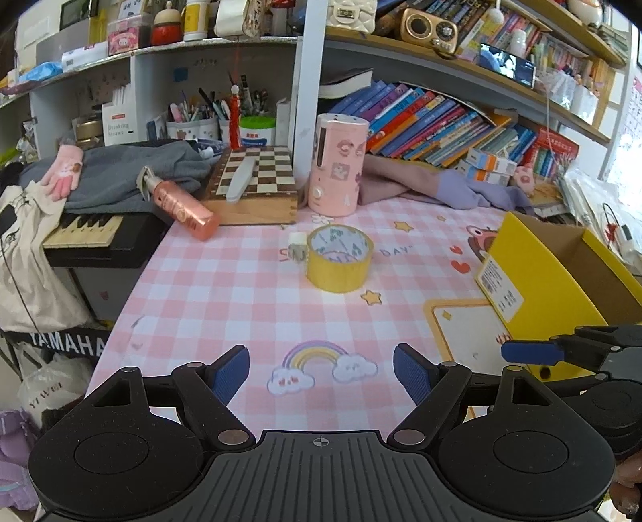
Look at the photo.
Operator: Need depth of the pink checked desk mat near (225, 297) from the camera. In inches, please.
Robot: Approximately 12.5in.
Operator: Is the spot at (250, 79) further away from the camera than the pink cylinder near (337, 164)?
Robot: Yes
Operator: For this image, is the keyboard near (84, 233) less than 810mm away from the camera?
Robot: Yes
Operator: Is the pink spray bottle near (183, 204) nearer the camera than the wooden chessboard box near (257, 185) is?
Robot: Yes
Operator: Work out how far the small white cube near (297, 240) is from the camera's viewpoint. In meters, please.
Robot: Around 0.375m.
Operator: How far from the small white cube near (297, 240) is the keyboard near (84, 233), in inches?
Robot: 13.6in
